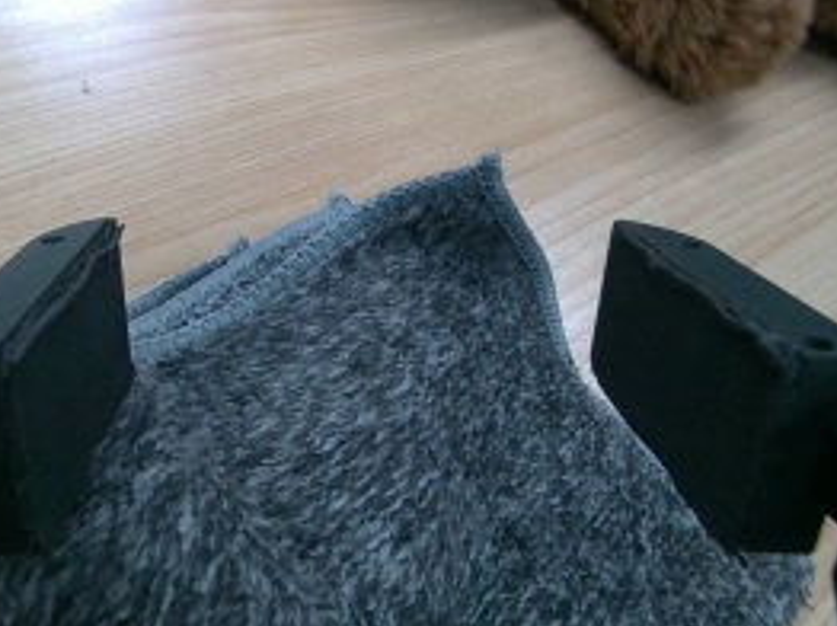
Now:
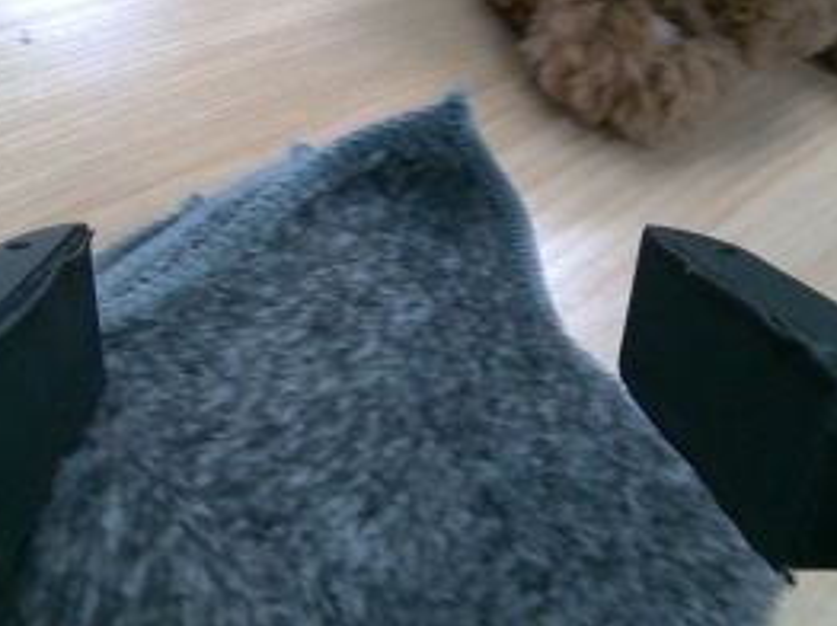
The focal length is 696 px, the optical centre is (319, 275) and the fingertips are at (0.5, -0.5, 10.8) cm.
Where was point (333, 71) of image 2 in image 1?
[369, 129]
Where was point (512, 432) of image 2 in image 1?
[532, 472]
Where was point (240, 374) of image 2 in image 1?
[285, 405]
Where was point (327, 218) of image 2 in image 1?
[366, 266]
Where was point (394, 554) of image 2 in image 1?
[424, 577]
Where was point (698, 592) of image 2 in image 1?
out of view
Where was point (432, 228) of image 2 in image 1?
[463, 278]
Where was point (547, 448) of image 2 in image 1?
[565, 489]
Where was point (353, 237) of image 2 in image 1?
[390, 284]
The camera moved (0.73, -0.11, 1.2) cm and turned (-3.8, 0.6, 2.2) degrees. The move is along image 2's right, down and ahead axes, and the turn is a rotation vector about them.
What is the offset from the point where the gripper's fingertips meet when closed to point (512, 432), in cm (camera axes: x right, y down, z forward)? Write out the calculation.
Same point in image 1: (532, 472)
Lens distortion: small
Without the rotation = (532, 472) rotated by (3.8, -0.6, -2.2) degrees = (527, 415)
Parallax in y = 415 − 432 = -17 px
Pixels from centre = 415 − 275 = 140 px
Depth = (focal length × move down − pixels from centre × move ahead) / parallax = (696 × (-0.11) − 140 × 1.2) / (-17) = (-76.56 − 168) / (-17) = -244.56 / (-17) = 14.4 cm
Right of the camera = (x − centre x) × depth / focal length = (512 − 319) × 14.4 / 696 = 4.0 cm
Down from the camera = (y − centre y) × depth / focal length = (432 − 275) × 14.4 / 696 = 3.2 cm
From the fingertips = (right, down, depth) − fingertips = (4.0, 3.2, 14.4) − (0.5, -0.5, 10.8) = (3.5, 3.7, 3.6) cm
Between the fingers? no
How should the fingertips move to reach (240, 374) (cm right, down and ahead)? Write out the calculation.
Same point in image 1: (285, 405)
Lens distortion: small
Without the rotation = (285, 405) rotated by (3.8, -0.6, -2.2) degrees = (282, 359)
Parallax in x = 282 − 240 = 42 px
Pixels from centre = 282 − 319 = -37 px
Depth = (focal length × move right − pixels from centre × move ahead) / parallax = (696 × 0.73 − (-37) × 1.2) / 42 = (508.08 − (-44.4)) / 42 = 552.48 / 42 = 13.2 cm
Right of the camera = (x − centre x) × depth / focal length = (240 − 319) × 13.2 / 696 = -1.5 cm
Down from the camera = (y − centre y) × depth / focal length = (374 − 275) × 13.2 / 696 = 1.9 cm
From the fingertips = (right, down, depth) − fingertips = (-1.5, 1.9, 13.2) − (0.5, -0.5, 10.8) = (-2.0, 2.4, 2.4) cm
Between the fingers? no
